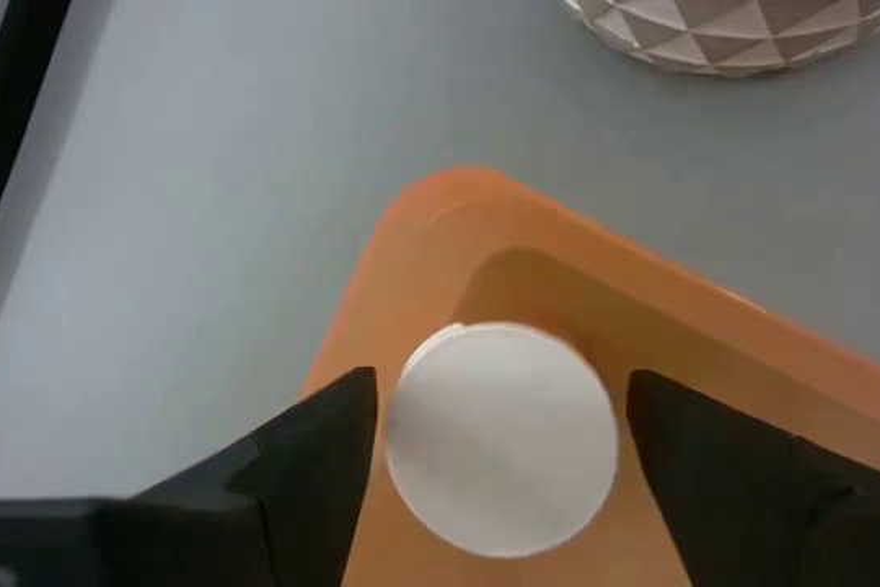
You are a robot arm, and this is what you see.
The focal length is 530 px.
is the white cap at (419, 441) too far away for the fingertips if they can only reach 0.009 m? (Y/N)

Y.

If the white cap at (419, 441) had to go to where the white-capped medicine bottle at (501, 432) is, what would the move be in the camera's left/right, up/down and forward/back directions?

Right: 0.015 m, up: 0.002 m, back: 0.003 m.

